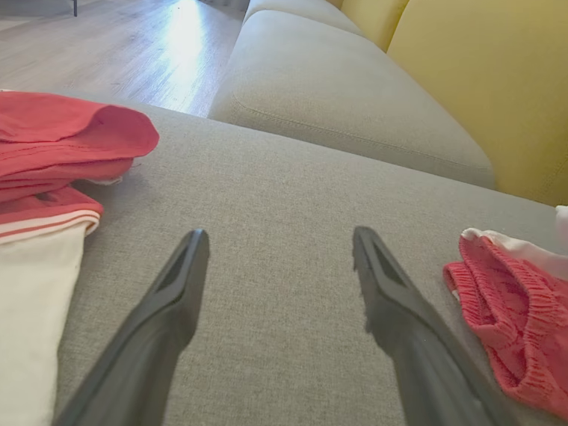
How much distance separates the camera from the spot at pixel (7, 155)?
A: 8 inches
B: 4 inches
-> A
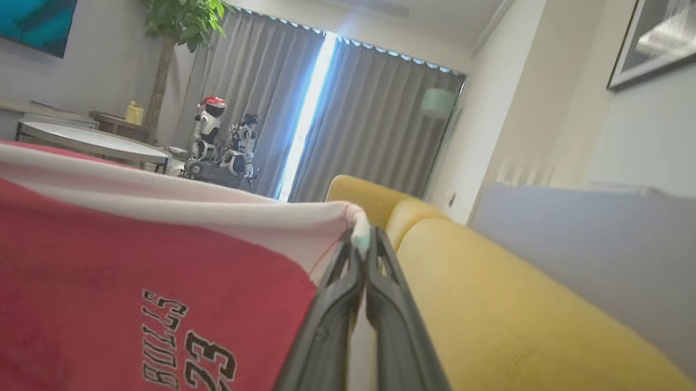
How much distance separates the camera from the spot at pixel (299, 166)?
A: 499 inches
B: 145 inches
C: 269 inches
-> B
